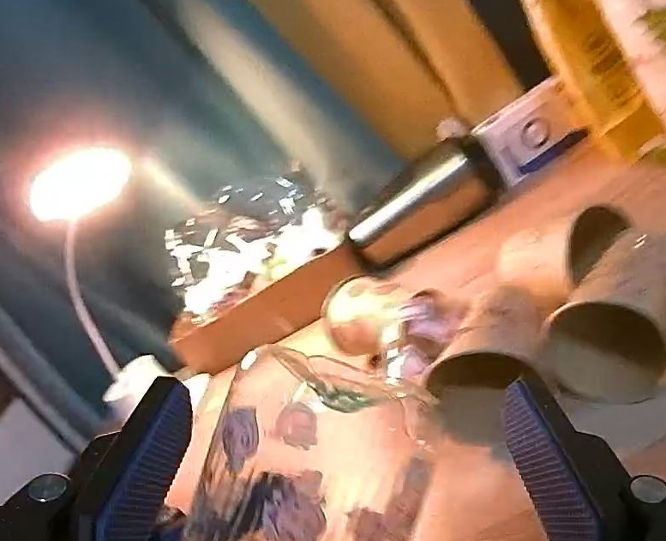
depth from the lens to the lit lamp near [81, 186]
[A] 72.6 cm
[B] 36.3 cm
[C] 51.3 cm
[C]
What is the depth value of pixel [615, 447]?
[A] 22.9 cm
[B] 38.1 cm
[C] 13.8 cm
[A]
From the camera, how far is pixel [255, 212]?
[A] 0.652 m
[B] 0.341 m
[A]
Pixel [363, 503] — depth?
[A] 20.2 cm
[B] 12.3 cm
[B]
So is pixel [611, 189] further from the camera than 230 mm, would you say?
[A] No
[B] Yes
[B]
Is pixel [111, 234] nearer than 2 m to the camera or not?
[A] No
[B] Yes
[B]
